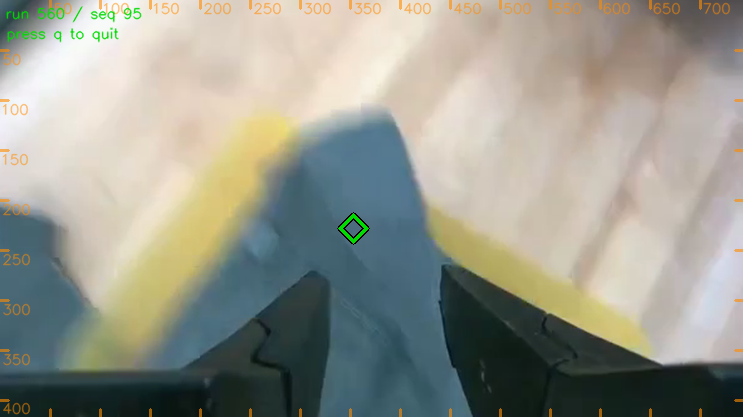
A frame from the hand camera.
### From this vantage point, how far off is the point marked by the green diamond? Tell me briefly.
268 millimeters.

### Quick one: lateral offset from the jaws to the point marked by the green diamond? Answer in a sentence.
It comes to 4 millimeters to the left.

